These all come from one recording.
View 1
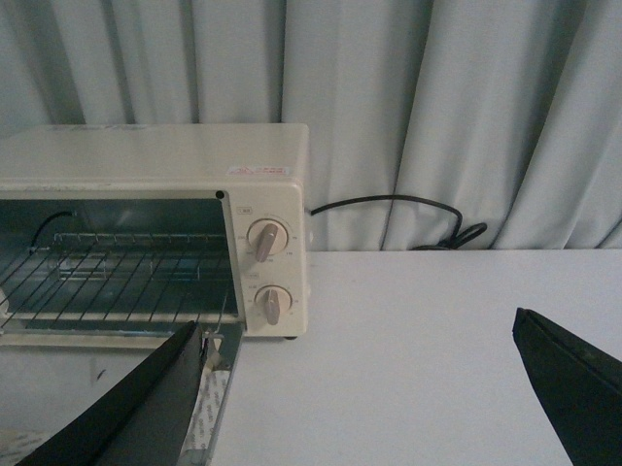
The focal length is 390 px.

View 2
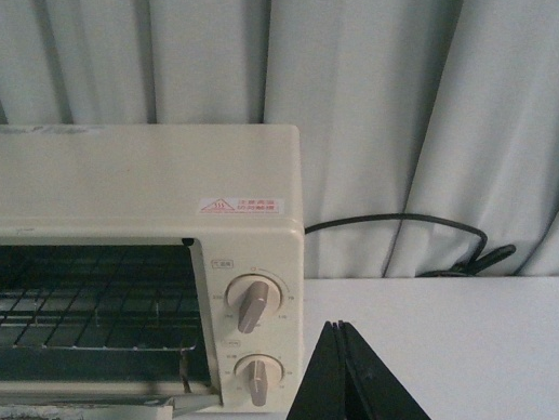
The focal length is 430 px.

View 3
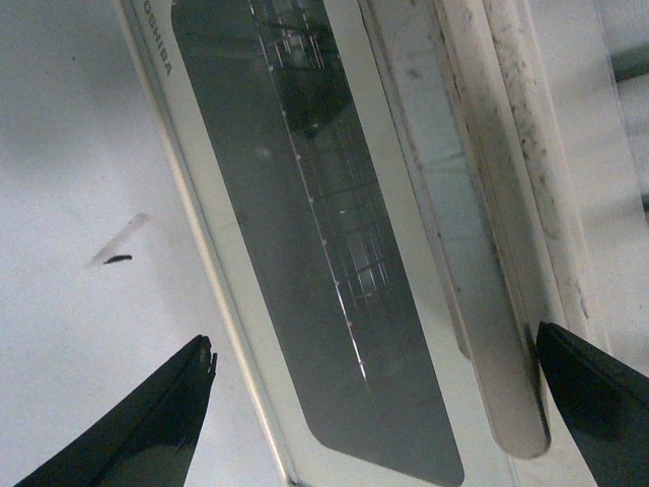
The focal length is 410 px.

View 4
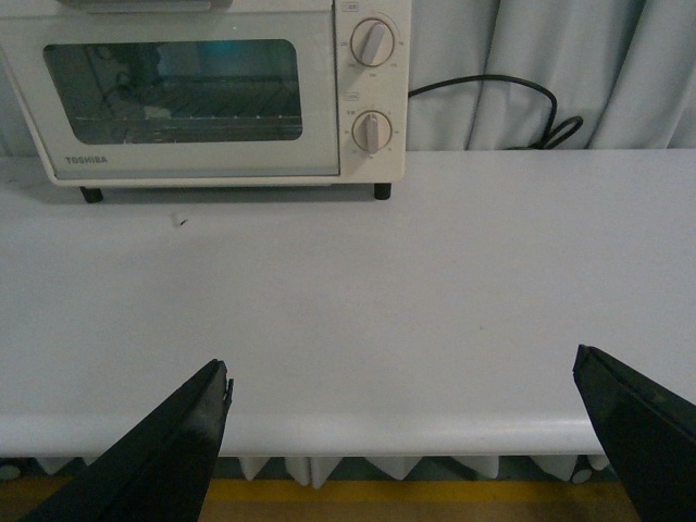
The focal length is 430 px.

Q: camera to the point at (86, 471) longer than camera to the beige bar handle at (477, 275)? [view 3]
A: no
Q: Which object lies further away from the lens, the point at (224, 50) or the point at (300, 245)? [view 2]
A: the point at (224, 50)
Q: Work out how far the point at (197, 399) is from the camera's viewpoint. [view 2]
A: approximately 0.332 m
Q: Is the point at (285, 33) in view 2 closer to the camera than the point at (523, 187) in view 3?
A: no
